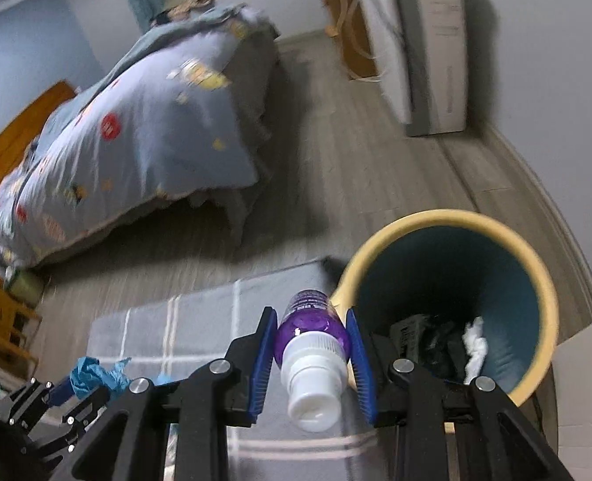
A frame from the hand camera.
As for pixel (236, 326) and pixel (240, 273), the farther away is pixel (240, 273).
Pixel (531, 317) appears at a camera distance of 0.221 metres.
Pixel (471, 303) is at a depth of 0.380 metres.
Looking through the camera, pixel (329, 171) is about 0.834 metres away.
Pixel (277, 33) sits 1.655 metres from the camera.
